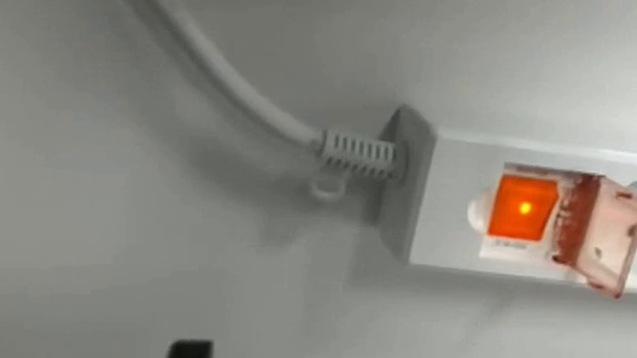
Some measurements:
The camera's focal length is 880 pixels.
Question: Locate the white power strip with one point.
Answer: x=448, y=203

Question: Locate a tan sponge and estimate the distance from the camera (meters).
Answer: No tan sponge in view

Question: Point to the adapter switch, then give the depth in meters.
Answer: x=525, y=206, 0.301 meters

